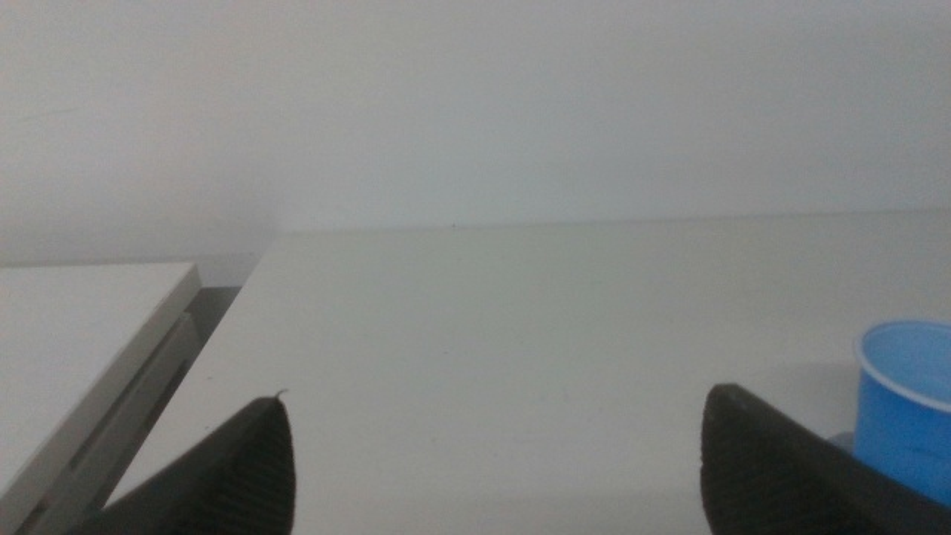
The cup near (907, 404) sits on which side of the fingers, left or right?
Right, that's it.

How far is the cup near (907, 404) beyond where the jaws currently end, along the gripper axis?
Approximately 134 mm.

